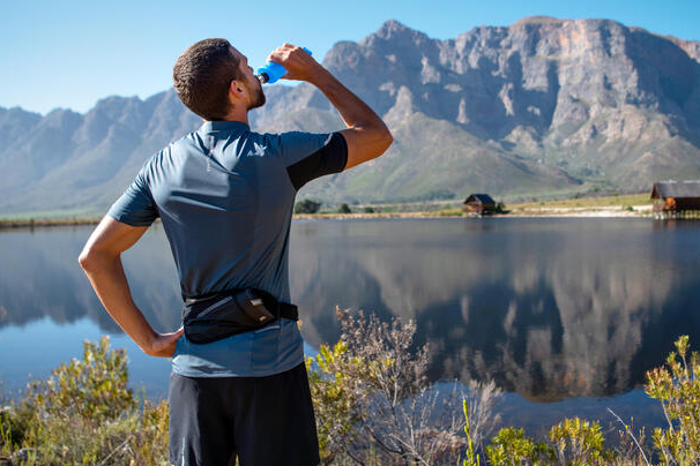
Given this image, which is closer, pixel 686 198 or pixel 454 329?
pixel 454 329

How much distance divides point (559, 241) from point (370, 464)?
27.6 m

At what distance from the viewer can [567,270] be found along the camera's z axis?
17.9 metres

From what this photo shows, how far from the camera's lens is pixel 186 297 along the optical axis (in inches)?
74.0

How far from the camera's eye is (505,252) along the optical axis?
2462 centimetres

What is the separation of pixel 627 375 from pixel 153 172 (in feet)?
26.7

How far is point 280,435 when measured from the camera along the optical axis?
1742 millimetres

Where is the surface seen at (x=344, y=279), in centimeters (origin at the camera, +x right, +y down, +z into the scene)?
(-17, 170, 1876)

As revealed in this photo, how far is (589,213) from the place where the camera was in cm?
6371

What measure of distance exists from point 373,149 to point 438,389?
6.02m

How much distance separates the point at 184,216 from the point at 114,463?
3.55 m

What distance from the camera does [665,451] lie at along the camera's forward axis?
3125 mm

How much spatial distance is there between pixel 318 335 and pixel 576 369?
5.74m

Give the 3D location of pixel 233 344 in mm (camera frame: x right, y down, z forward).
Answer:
(-381, 366, 1729)

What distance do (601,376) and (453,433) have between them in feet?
14.9

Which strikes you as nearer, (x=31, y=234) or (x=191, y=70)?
(x=191, y=70)

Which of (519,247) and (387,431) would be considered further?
(519,247)

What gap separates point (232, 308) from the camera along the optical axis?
5.62 feet

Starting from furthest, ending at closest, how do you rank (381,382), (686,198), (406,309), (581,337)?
(686,198) → (406,309) → (581,337) → (381,382)

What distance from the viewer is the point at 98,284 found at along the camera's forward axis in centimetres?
198

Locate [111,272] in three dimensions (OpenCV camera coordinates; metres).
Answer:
(-0.90, 0.15, 1.99)

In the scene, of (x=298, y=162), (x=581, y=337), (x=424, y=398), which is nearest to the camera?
(x=298, y=162)

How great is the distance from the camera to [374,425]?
5.42m
